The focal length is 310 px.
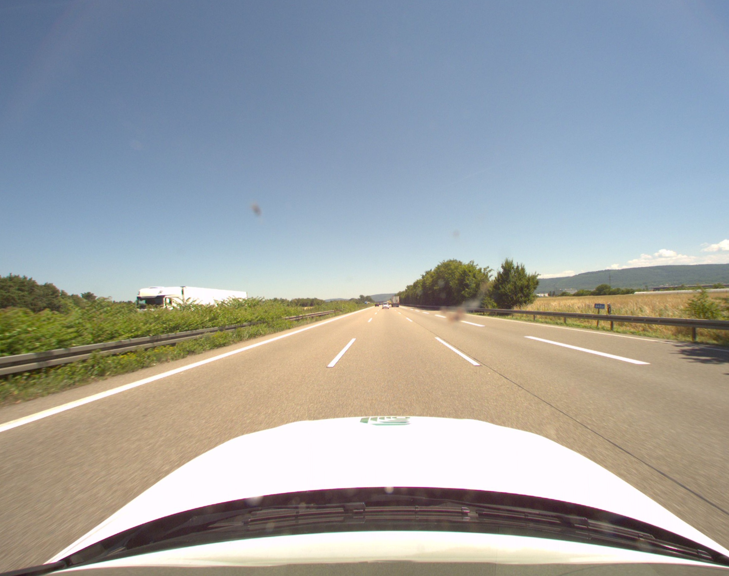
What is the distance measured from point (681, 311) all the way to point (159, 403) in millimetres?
20201

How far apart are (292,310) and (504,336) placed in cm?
1490

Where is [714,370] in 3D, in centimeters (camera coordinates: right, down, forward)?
(735, 169, 599)

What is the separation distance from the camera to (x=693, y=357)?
7.31 metres

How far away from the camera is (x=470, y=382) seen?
5.67 meters

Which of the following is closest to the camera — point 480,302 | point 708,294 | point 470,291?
point 708,294

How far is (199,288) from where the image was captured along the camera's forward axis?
32.8m

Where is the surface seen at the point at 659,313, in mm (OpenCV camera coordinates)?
(14296, 1206, 14044)

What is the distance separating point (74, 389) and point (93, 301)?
12.3ft

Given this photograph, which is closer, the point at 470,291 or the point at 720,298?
the point at 720,298

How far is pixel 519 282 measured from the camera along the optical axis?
3086 cm

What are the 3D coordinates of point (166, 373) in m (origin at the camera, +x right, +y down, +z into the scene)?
(-4.48, 1.92, 7.24)

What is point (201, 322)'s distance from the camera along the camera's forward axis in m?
11.2

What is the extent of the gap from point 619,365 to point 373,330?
1195cm

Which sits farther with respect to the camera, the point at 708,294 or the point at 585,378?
the point at 708,294

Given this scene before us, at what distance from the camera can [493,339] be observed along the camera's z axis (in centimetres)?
1212

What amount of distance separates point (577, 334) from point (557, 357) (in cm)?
687

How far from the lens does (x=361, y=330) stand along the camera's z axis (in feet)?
57.2

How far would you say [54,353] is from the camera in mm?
6314

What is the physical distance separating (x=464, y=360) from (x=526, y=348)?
3.08 metres

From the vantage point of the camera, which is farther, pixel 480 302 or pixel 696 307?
pixel 480 302

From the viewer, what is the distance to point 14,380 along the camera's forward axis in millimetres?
5729

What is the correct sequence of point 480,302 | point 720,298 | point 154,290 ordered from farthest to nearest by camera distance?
1. point 480,302
2. point 154,290
3. point 720,298
